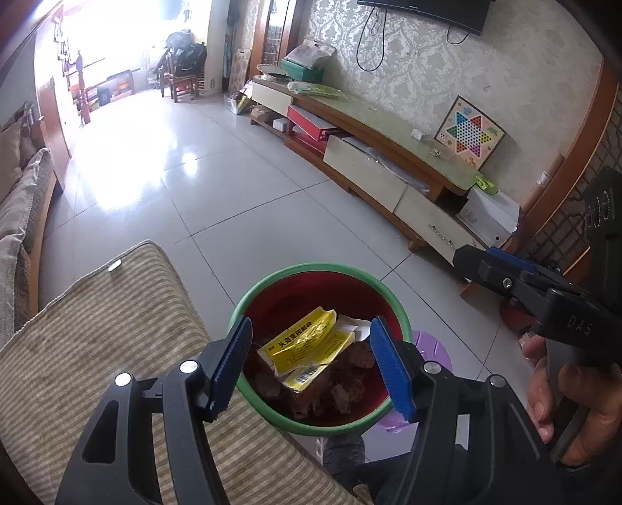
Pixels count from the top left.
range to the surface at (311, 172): 128.7 centimetres
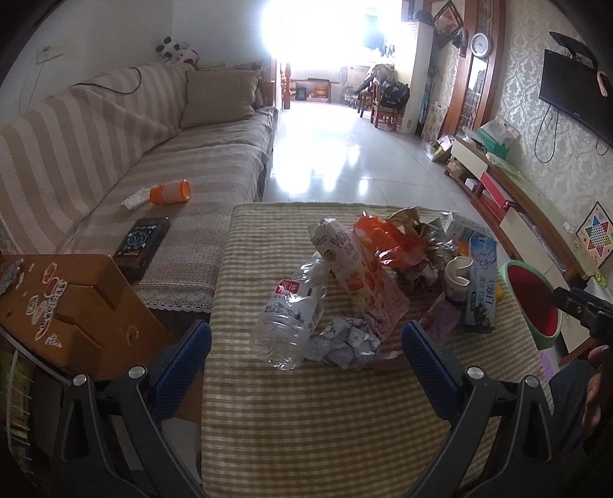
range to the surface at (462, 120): 171.4 centimetres
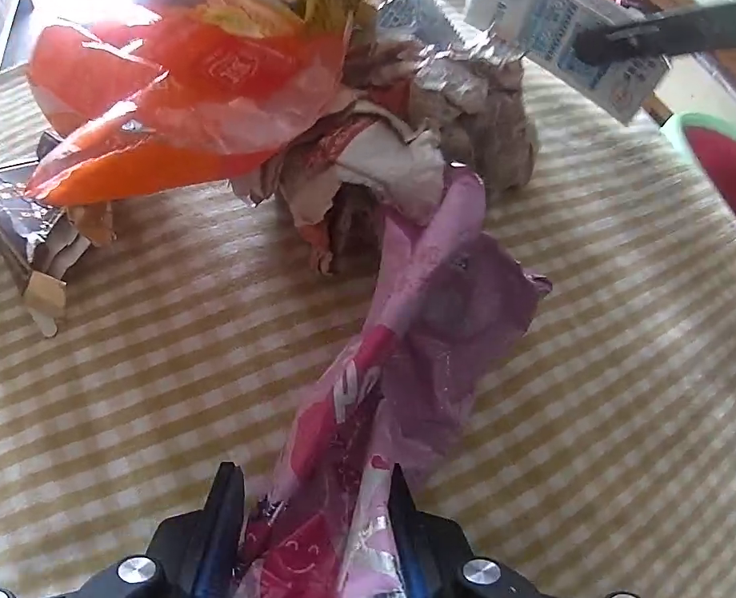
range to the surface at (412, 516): 9.2 centimetres
